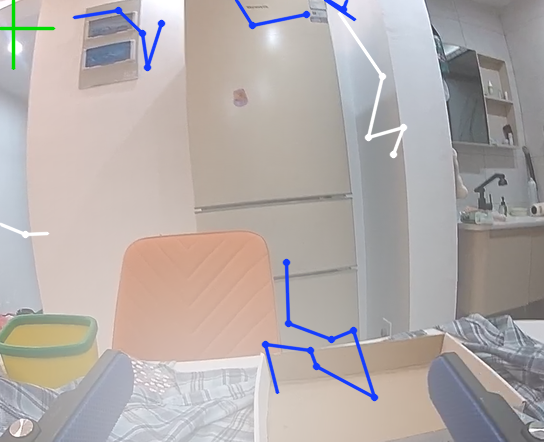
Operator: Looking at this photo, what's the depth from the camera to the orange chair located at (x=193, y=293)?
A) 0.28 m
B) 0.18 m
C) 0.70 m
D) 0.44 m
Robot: C) 0.70 m
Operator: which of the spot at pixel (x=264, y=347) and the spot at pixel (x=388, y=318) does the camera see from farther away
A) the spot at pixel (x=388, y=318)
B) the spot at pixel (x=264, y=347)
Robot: A) the spot at pixel (x=388, y=318)
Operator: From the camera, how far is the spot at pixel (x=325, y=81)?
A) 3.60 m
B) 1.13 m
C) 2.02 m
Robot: B) 1.13 m
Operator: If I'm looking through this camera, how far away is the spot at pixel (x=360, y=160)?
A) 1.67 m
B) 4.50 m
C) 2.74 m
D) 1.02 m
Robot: A) 1.67 m
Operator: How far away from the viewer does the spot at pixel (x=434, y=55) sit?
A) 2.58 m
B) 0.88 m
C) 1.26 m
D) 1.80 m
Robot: C) 1.26 m
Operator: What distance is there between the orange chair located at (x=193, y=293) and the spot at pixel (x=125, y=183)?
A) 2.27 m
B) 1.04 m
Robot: B) 1.04 m
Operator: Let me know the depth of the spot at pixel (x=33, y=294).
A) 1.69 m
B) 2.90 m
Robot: B) 2.90 m
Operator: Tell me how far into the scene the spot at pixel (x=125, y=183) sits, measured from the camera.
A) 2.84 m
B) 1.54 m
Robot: B) 1.54 m
